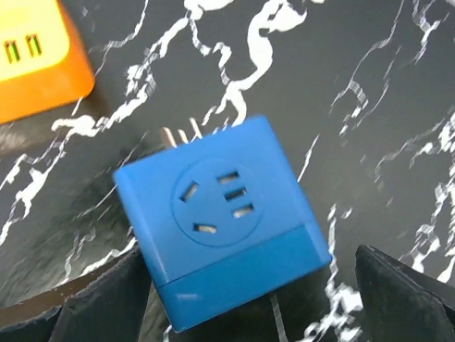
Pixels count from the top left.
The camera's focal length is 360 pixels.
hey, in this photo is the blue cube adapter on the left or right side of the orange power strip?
Right
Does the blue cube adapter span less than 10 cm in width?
Yes
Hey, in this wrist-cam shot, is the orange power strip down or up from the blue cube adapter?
Up
